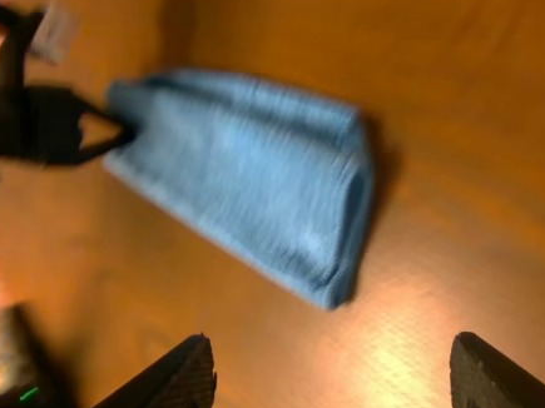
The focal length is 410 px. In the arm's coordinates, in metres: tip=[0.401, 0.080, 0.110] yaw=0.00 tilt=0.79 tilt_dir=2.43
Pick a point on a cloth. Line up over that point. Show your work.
Cloth: pixel (246, 159)
Spot straight below the gripper: (484, 303)
Gap right in the image ≈ -0.160 m
Gap up in the image ≈ 0.086 m
Image right, in the arm's axes = (cos(yaw), sin(yaw)) = (cos(0.00), sin(0.00)) = (1.000, 0.000)
Image up, in the arm's axes = (-sin(yaw), cos(yaw)) = (0.000, 1.000)
Move = gap right · image right + gap up · image up = -0.160 · (1.000, 0.000) + 0.086 · (0.000, 1.000) = (-0.160, 0.086) m
New position = tip + move = (0.401, 0.080) + (-0.160, 0.086) = (0.241, 0.166) m
Distance to move = √((-0.160)² + 0.086²) = 0.182 m
Lined up already (within 0.02 m)? 0.182 ≥ 0.02, so no
